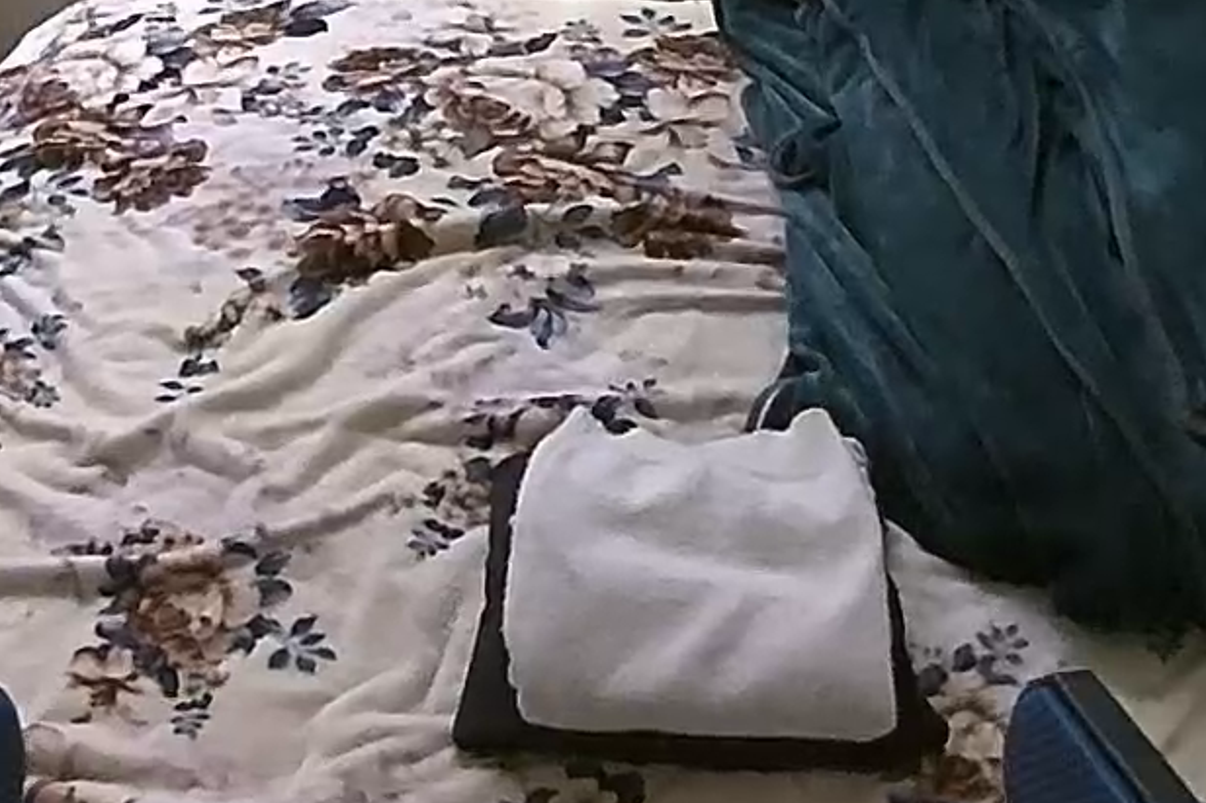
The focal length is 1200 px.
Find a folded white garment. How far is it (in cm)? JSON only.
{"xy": [698, 585], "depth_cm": 74.5}
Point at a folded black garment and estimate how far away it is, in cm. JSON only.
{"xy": [489, 692], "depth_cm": 75.2}
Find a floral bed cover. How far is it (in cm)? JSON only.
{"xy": [186, 370], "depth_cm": 103.0}
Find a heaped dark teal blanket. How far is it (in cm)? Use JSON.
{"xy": [1183, 253], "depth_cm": 81.9}
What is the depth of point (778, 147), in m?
1.182
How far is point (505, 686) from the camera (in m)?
0.751
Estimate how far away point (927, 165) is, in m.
1.023
